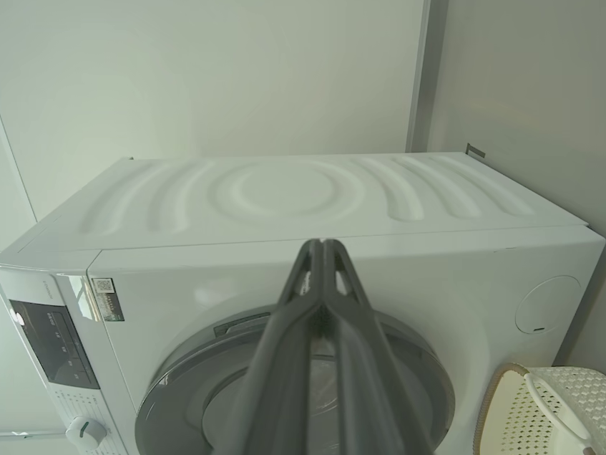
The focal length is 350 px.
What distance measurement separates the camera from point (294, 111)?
98.3 cm

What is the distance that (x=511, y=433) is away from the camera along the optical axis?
22.84 inches

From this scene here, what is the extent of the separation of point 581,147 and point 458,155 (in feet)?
0.998

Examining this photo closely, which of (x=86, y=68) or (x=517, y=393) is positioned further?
(x=86, y=68)

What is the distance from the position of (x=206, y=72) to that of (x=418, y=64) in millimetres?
577

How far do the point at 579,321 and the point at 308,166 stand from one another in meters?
0.565

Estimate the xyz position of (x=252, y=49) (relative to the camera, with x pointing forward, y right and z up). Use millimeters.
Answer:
(909, -127, 452)

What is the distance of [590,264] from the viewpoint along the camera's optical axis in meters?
0.484

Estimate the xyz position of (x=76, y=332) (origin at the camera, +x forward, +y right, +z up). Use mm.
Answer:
(449, -294, -137)

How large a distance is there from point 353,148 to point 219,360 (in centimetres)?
76.9

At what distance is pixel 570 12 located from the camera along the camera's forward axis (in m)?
0.571

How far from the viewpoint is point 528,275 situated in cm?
47.8

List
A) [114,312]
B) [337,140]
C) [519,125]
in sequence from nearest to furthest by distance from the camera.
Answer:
[114,312] → [519,125] → [337,140]

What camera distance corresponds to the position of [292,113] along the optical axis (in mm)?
984

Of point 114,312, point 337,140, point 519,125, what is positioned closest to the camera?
point 114,312

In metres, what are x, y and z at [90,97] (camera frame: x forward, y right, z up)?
(0.894, -0.532, 0.325)

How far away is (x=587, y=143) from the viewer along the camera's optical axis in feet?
1.783

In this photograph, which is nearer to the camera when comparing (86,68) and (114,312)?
(114,312)

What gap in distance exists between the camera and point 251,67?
926mm

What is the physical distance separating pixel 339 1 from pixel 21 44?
77.0 centimetres

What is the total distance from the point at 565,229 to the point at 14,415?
171.7 cm

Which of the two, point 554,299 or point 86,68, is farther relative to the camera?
point 86,68

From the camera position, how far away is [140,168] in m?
0.750
